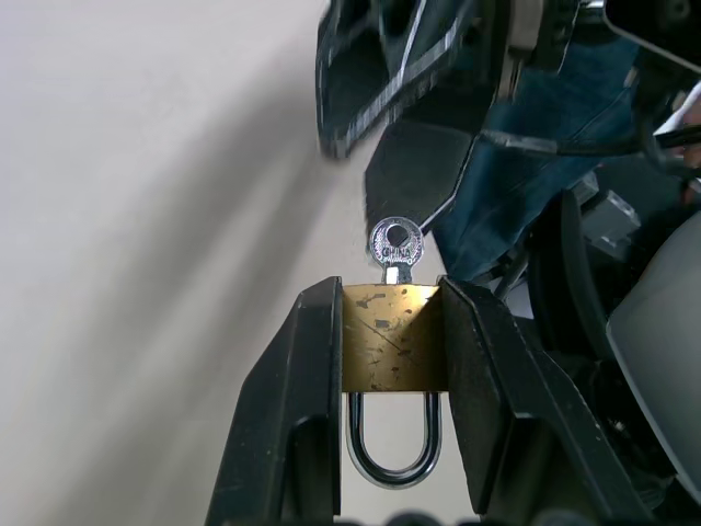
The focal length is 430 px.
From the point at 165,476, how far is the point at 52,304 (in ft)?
0.263

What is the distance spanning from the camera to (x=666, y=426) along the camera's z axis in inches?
9.49

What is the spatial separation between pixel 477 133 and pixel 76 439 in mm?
167

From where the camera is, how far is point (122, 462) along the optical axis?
0.494ft

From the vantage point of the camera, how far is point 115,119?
228 millimetres

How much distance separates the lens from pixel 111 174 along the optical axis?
209 mm

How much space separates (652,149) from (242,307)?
0.184 m

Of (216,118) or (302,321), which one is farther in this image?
(216,118)

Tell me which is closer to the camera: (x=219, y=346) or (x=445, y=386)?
(x=445, y=386)

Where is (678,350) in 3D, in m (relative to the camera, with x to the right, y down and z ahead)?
(0.186, 0.049, 0.241)

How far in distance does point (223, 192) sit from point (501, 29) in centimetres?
16.3

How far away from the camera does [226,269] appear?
0.692ft

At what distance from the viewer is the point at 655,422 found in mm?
246

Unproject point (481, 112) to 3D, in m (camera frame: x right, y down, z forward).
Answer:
(0.038, -0.045, 0.126)

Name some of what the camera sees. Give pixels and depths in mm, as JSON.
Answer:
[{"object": "brass padlock", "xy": [391, 339], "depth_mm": 89}, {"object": "key", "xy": [395, 247], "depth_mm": 106}]

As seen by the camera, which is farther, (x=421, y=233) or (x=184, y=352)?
(x=184, y=352)

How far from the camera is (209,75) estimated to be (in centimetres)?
28.1

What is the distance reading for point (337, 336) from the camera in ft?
0.246
